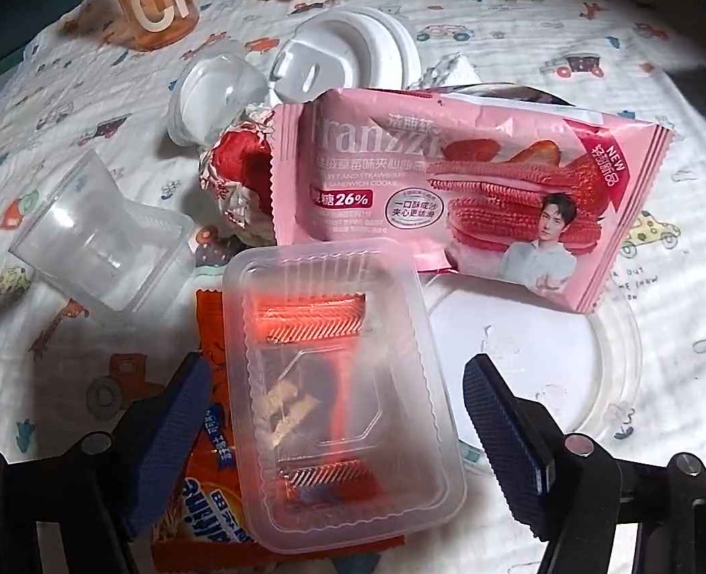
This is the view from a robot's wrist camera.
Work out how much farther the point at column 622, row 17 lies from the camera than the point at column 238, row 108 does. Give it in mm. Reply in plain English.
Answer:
With the point at column 238, row 108 set to zero depth, the point at column 622, row 17 sits at 79 millimeters.
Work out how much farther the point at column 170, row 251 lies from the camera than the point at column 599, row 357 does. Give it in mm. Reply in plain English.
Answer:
With the point at column 599, row 357 set to zero depth, the point at column 170, row 251 sits at 55 millimeters.
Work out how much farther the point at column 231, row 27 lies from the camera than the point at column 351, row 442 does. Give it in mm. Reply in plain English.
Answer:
With the point at column 351, row 442 set to zero depth, the point at column 231, row 27 sits at 210 millimeters.
